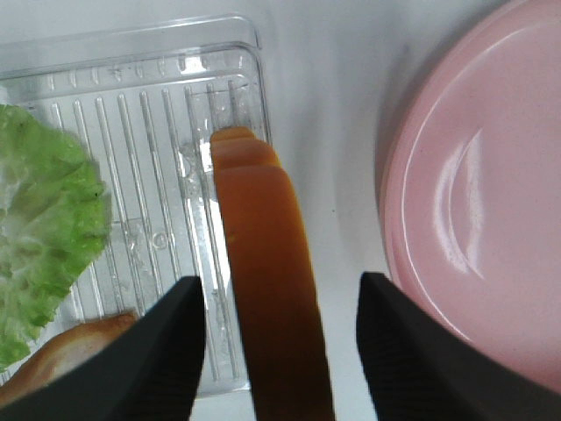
If I drew a straight line from pixel column 404, row 180 to pixel column 543, row 249, how long would it be in centimeters? 8.9
Give an estimate of the distance between pixel column 459, row 306 and pixel column 209, row 295. In centimeters, please. 13.4
Distance of pixel column 248, row 59 from the lens in centimeters? 21.5
I want to know how far pixel column 459, row 306 is from the camera. In centimeters, please. 23.3
Give me the range from the camera to pixel column 209, row 295. In centimeters, please. 23.5
